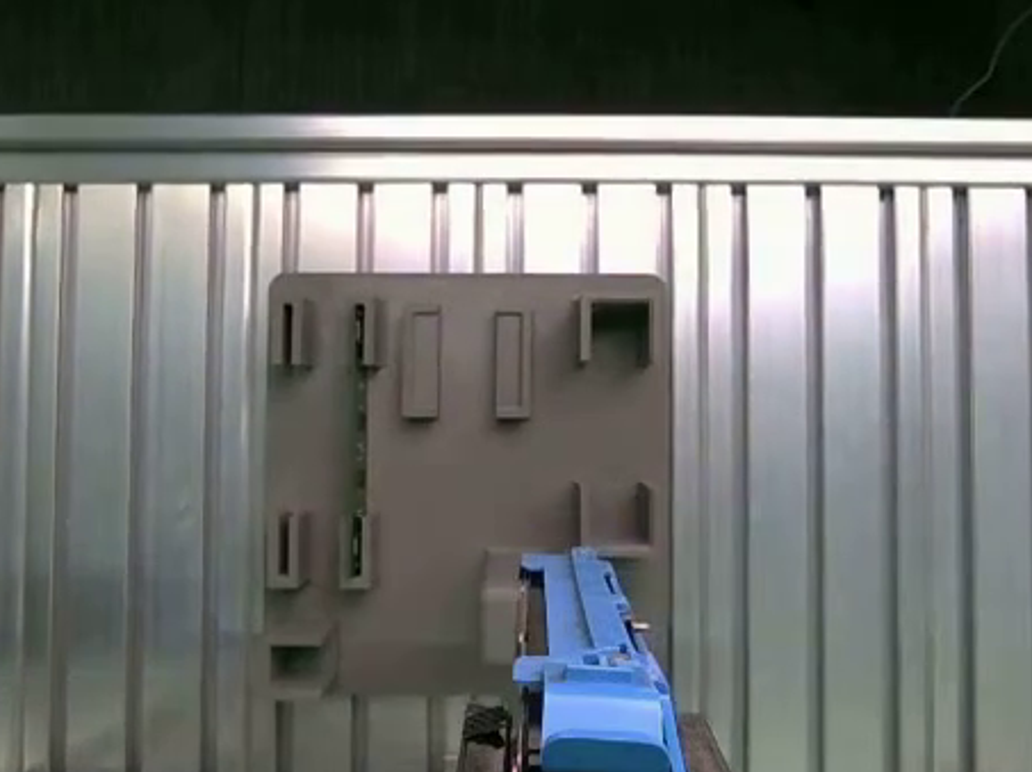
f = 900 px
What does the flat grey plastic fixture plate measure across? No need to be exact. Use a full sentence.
The estimated width of the flat grey plastic fixture plate is 8 inches.
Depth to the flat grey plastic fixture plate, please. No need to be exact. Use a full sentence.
Looking through the camera, the flat grey plastic fixture plate is about 18 inches away.
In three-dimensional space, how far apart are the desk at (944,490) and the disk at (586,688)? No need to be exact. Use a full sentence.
The desk and the disk sit about 16 inches from each other.
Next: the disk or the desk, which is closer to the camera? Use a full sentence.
The disk and the desk differ in depth, and the closer of them is the disk.
